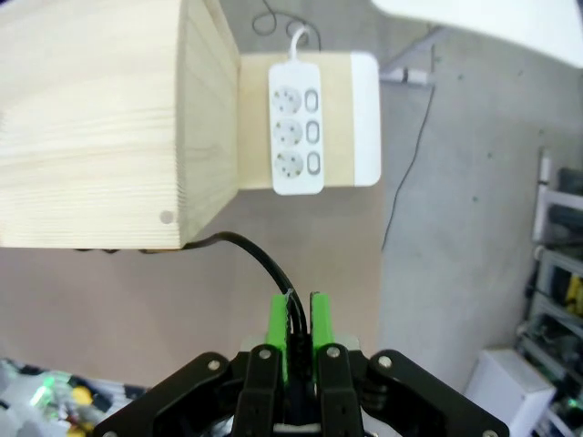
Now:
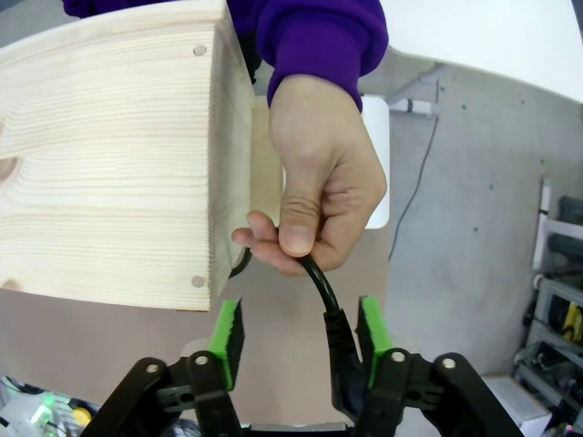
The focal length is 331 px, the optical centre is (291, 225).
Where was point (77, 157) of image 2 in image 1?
[53, 102]
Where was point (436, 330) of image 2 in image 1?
[437, 301]
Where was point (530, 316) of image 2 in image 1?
[532, 287]
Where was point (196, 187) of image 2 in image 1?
[164, 118]
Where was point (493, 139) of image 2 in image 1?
[490, 109]
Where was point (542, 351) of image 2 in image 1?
[545, 324]
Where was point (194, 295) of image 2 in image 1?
[163, 232]
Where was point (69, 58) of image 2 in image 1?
[48, 14]
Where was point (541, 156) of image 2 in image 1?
[540, 126]
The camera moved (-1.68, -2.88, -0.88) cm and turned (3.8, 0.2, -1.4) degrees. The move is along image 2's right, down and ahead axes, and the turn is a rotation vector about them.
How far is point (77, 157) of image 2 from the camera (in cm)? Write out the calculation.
Same point in image 1: (53, 102)
Lens distortion: too large to triangulate
Depth by eye ~ 18.0 cm
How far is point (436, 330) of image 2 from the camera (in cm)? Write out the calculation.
Same point in image 1: (437, 301)
Lens distortion: too large to triangulate
Depth by eye ~ 156.5 cm
